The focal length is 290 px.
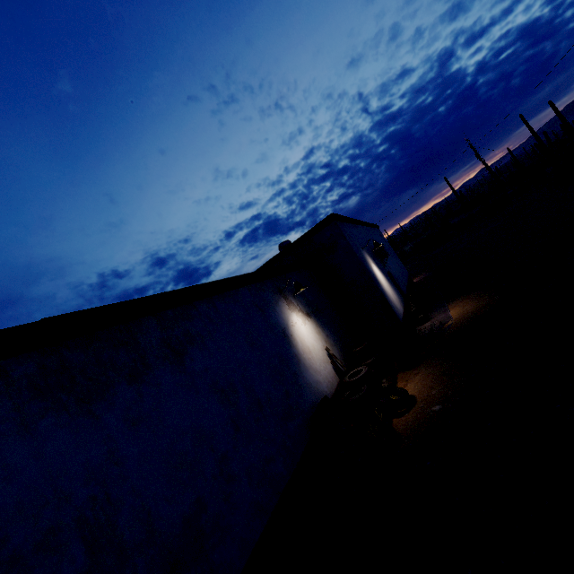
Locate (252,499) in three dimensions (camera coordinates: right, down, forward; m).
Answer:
(-0.45, 2.79, 3.77)

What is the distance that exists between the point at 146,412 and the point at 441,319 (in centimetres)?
968

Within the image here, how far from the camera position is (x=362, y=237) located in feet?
41.6

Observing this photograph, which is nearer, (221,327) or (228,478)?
(228,478)

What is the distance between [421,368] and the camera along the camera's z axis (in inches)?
291

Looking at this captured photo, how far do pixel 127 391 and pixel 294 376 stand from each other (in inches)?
134

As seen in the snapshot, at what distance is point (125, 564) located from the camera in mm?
2506

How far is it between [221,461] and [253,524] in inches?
33.1

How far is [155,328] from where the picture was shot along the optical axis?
3984mm

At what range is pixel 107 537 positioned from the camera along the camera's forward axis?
8.22 ft

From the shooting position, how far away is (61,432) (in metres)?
2.64

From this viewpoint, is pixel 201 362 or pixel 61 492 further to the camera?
pixel 201 362

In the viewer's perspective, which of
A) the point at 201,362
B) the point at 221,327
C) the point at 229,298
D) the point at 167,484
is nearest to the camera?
the point at 167,484

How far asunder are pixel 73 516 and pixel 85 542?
0.75 feet

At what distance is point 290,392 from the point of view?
5.57 meters

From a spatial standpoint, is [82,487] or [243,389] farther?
[243,389]

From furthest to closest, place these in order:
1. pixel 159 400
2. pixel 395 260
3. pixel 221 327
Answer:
pixel 395 260
pixel 221 327
pixel 159 400

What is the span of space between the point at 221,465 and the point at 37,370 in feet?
7.72

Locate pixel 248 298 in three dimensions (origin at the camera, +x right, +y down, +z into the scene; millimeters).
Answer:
(-819, 241, 6168)

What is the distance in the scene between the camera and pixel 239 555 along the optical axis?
10.7ft

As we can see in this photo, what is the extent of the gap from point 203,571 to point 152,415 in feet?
5.33

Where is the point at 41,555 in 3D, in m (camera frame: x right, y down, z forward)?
(-1.86, 2.04, 2.18)

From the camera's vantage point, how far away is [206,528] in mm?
3160
